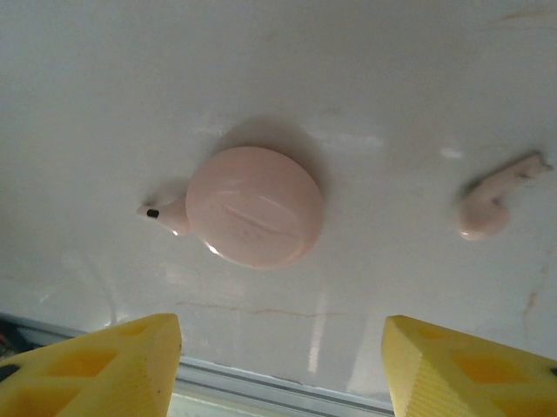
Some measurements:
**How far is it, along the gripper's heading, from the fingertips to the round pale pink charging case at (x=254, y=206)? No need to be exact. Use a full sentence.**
The fingertips would draw even with the round pale pink charging case at (x=254, y=206) after a forward move of 3 centimeters.

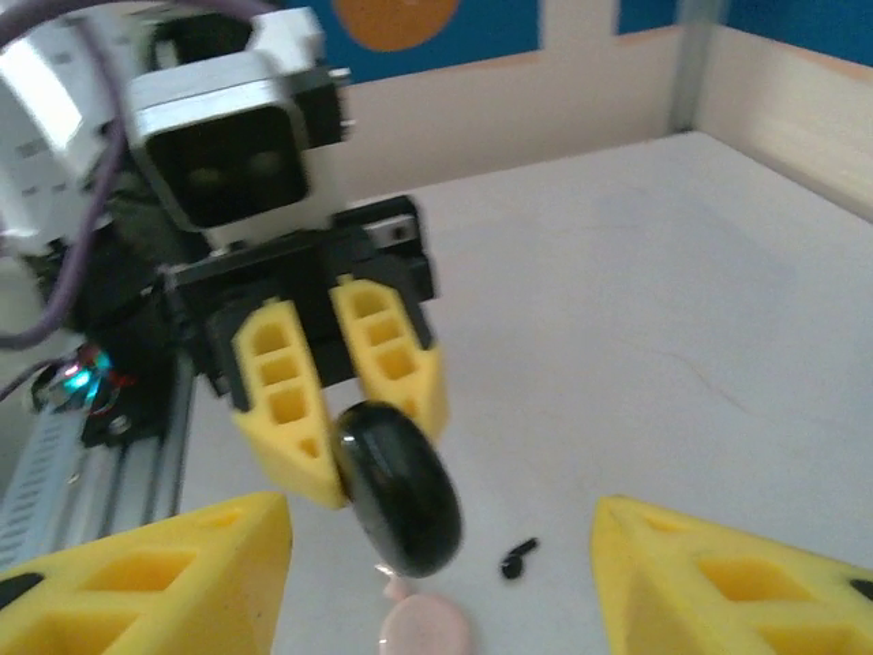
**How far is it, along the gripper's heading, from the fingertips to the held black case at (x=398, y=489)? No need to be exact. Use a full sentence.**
The fingertips would draw even with the held black case at (x=398, y=489) after a forward move of 3 centimeters.

